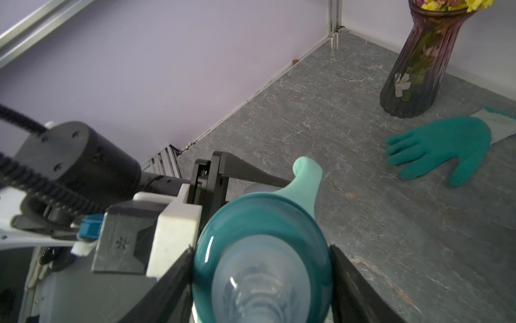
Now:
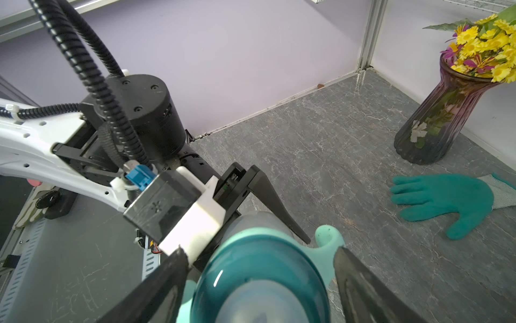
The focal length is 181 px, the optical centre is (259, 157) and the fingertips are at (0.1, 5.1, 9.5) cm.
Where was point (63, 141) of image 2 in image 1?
[20, 213]
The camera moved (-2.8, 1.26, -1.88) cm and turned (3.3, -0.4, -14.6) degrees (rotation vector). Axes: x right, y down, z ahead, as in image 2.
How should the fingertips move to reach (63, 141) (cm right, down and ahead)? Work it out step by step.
Match in image 1: (20, 213)
Lens distortion: small
With the camera's turn undone = (20, 213) rotated by (-3.3, 0.4, 14.6) degrees = (13, 161)
Parallax in x = 13 − 63 = -50 px
Pixels from centre = 13 − 259 = -246 px
Depth = (focal length × move right − pixels from centre × move ahead) ÷ parallax = (181 × (-2.8) − (-246) × (-1.88)) ÷ (-50) = (-506.8 − 462.48) ÷ (-50) = -969.28 ÷ (-50) = 19.4 cm
Right of the camera ≈ -21.1 cm
Down from the camera ≈ -1.5 cm
From the fingertips = (right, down, depth) − fingertips = (-21.1, -1.5, 19.4) − (0.1, 5.1, 9.5) = (-21.2, -6.6, 9.9) cm
Between the fingers? no
